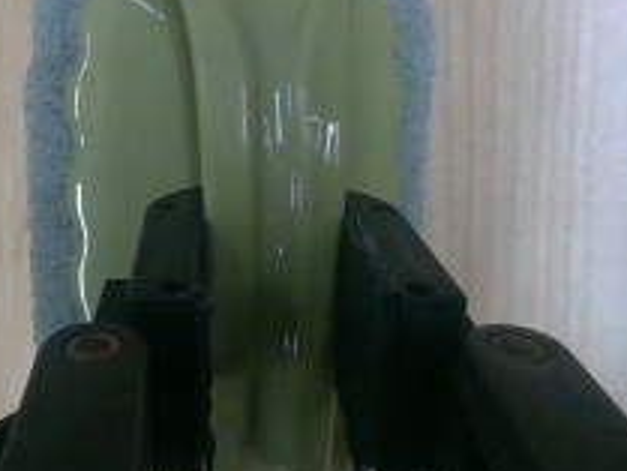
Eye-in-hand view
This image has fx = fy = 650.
Ranking the spot at pixel (487, 265) and the spot at pixel (277, 166) by depth, the farther comes out as the spot at pixel (487, 265).
A string stretched from the spot at pixel (277, 166) to the spot at pixel (487, 265) would measure 11.4 centimetres.
The distance between the camera and the spot at pixel (238, 28) comes out to 8.6 centimetres.
Going straight from the spot at pixel (238, 28) to the spot at pixel (451, 391) covers 5.3 centimetres.
Along the camera's viewing axis, the spot at pixel (601, 343) is 18.6 centimetres out.
The range from the camera to the spot at pixel (64, 127) is 9.7 centimetres.
Along the camera's viewing axis, the spot at pixel (346, 325) is 9.3 centimetres out.
Looking through the camera, the spot at pixel (451, 391) is about 7.8 centimetres away.
